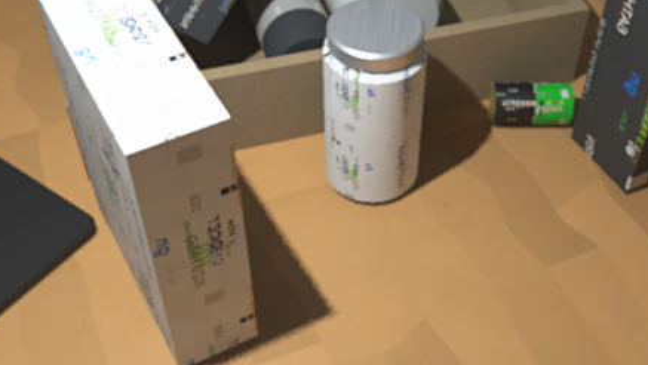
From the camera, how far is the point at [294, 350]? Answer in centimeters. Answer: 59.2
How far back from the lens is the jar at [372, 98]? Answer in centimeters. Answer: 59.6
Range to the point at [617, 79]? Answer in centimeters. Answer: 64.1
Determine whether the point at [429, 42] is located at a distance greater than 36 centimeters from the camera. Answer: yes
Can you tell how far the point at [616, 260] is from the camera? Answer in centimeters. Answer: 63.7
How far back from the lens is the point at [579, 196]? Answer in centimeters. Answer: 67.8
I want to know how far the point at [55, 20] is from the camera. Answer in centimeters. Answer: 51.2
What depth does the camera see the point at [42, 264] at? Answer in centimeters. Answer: 62.9
